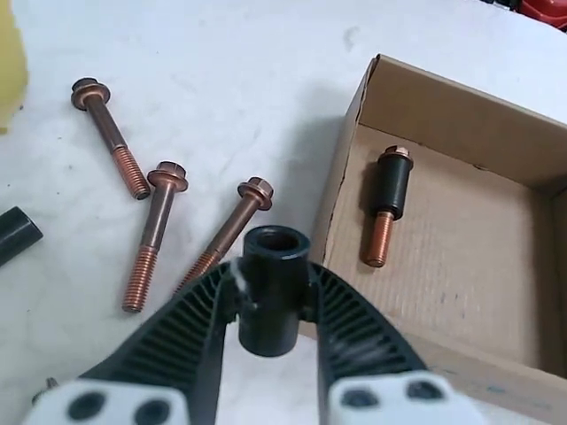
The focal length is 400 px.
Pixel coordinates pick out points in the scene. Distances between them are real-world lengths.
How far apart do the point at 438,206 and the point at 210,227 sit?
0.498 feet

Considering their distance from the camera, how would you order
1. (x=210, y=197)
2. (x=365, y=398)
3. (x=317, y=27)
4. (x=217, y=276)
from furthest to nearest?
(x=317, y=27) > (x=210, y=197) > (x=217, y=276) > (x=365, y=398)

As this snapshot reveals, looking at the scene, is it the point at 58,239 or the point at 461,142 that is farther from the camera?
the point at 461,142

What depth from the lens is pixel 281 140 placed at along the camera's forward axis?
0.848ft

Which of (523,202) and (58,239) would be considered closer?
(58,239)

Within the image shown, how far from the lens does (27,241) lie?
189 millimetres

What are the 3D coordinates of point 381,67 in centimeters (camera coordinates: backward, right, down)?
(-24.7, 5.5, -9.0)

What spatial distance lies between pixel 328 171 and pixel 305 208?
0.108ft

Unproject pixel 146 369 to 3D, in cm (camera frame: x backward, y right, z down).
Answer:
(-8.5, -3.1, 3.3)

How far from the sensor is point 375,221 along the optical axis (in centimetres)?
24.9

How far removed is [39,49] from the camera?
0.851ft

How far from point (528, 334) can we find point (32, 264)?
0.893ft

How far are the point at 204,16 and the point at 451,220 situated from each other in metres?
0.23

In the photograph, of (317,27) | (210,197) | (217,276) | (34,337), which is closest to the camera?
(217,276)

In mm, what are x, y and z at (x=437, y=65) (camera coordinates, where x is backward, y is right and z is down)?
(-331, 120, -122)

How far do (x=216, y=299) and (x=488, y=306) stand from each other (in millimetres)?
193

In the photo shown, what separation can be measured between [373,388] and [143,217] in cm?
17.2

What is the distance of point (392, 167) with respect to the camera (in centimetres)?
25.5

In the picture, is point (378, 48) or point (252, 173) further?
point (378, 48)

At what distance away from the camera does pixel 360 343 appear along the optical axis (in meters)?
0.09

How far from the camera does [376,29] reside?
1.106 feet

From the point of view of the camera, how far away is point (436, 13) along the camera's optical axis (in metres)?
0.37

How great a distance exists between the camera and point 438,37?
1.147 ft
